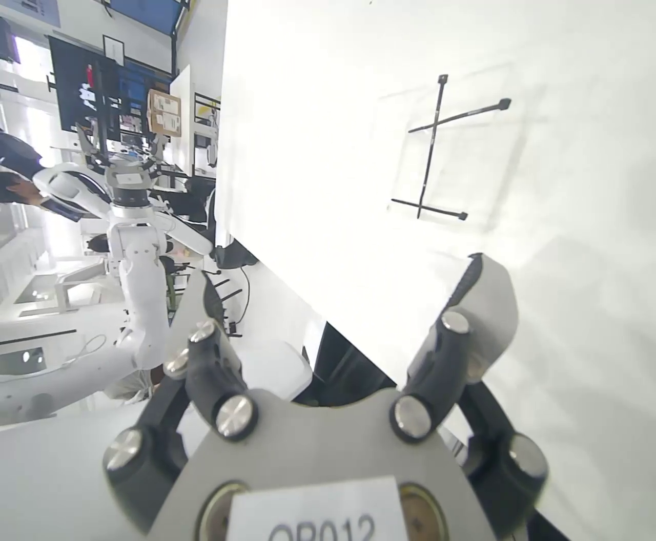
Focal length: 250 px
Is pixel (484, 206) more distant from the camera than 42 cm? Return JSON. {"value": false}
distance camera pixel (244, 26)
Answer in cm. Return JSON. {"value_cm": 48.4}
Pixel (581, 462) is how far from pixel (149, 24)? Answer in cm. Return JSON. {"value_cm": 590.5}
Camera-wise, pixel (400, 279) or pixel (470, 124), which is closer? Return JSON. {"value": "pixel (470, 124)"}
Tell me how far into the scene pixel (149, 24) sits, measured from the camera. Answer in cm. Return JSON. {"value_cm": 352.8}
Estimate the camera's range to pixel (468, 223). Answer in cm. Return JSON. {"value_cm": 17.5}
How far away from the viewer does pixel (581, 462) sit? Answer in cm. Return JSON. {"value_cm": 13.1}
